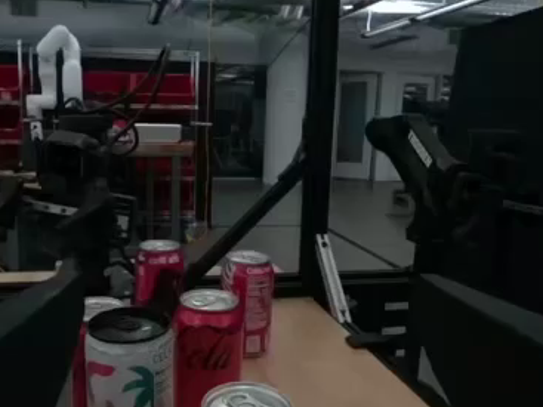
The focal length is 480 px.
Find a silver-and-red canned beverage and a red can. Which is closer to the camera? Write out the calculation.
Silver-and-red canned beverage: at (247, 278), depth ≈ 57.4 cm
Red can: at (209, 315), depth ≈ 42.7 cm
Compare the depths: 42.7 < 57.4
Closer: red can
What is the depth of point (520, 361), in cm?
7.6
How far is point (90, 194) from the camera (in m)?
0.552
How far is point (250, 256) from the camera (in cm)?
59.3
